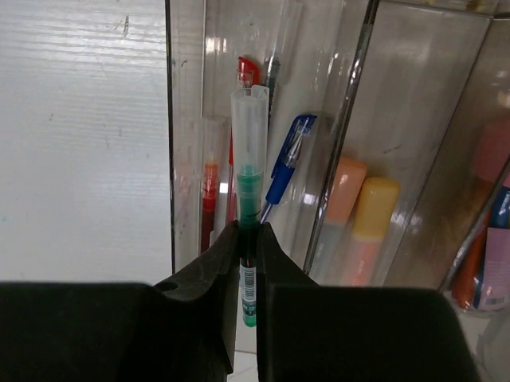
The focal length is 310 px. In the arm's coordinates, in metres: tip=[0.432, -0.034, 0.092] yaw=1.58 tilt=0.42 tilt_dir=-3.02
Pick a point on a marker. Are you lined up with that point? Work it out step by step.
Marker: at (250, 103)
Where the gripper would land: (249, 228)
Gap right in the image: about 0.003 m
Gap up in the image: about 0.062 m
Image right, in the arm's axes = (cos(yaw), sin(yaw)) = (cos(1.58), sin(1.58)) = (-0.009, 1.000)
Image up, in the arm's axes = (-sin(yaw), cos(yaw)) = (-1.000, -0.009)
Move = gap right * image right + gap up * image up = 0.003 * (-0.009, 1.000) + 0.062 * (-1.000, -0.009) = (-0.062, 0.002) m
New position = tip + move = (0.432, -0.034) + (-0.062, 0.002) = (0.370, -0.032) m
Length of the move = sqrt((-0.062)^2 + 0.002^2) = 0.062 m
Lined up (within 0.02 m)? 0.062 >= 0.02, so no
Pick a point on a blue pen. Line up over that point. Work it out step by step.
Blue pen: at (289, 154)
Where the gripper would land: (249, 228)
Gap right in the image: about 0.019 m
Gap up in the image: about 0.015 m
Image right, in the arm's axes = (cos(yaw), sin(yaw)) = (cos(1.58), sin(1.58)) = (-0.009, 1.000)
Image up, in the arm's axes = (-sin(yaw), cos(yaw)) = (-1.000, -0.009)
Move = gap right * image right + gap up * image up = 0.019 * (-0.009, 1.000) + 0.015 * (-1.000, -0.009) = (-0.015, 0.019) m
New position = tip + move = (0.432, -0.034) + (-0.015, 0.019) = (0.417, -0.015) m
Length of the move = sqrt((-0.015)^2 + 0.019^2) = 0.024 m
Lined up before moving (within 0.02 m)? 0.024 >= 0.02, so no
